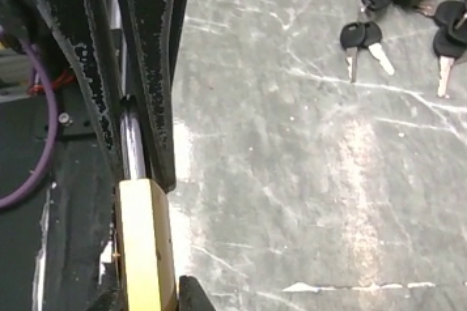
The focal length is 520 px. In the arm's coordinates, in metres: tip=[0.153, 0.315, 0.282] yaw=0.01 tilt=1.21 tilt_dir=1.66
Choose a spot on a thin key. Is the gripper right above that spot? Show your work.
Thin key: at (370, 43)
Spot straight below the gripper: (154, 288)
Offset right in the image: about 0.122 m
Offset up in the image: about 0.263 m
Image right, in the arm's axes = (cos(yaw), sin(yaw)) = (cos(0.01), sin(0.01)) = (1.000, 0.010)
Image up, in the arm's axes = (-sin(yaw), cos(yaw)) = (-0.010, 1.000)
Move = offset right * image right + offset up * image up = 0.122 * (1.000, 0.010) + 0.263 * (-0.010, 1.000) = (0.119, 0.264) m
Goal = tip + move = (0.153, 0.315) + (0.119, 0.264) = (0.272, 0.579) m
Length of the move = sqrt(0.119^2 + 0.264^2) = 0.290 m
Lined up (within 0.02 m)? 0.290 >= 0.02, so no
